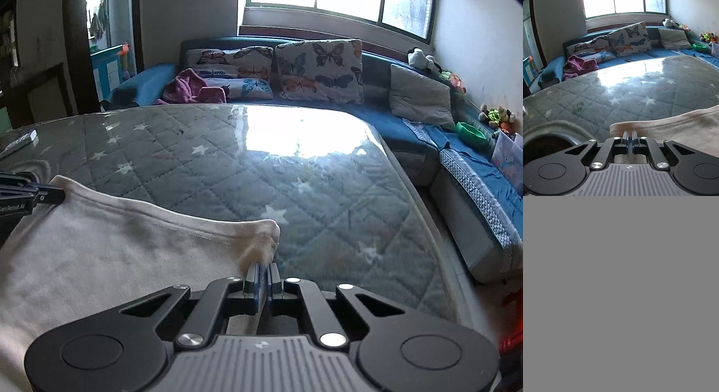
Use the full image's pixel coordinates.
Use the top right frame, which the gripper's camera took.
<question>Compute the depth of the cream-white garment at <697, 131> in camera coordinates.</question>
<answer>14.7 cm</answer>
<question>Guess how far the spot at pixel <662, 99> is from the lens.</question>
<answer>22.6 cm</answer>
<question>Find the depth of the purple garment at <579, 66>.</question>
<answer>114.5 cm</answer>
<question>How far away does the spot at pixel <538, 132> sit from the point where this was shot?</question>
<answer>20.0 cm</answer>
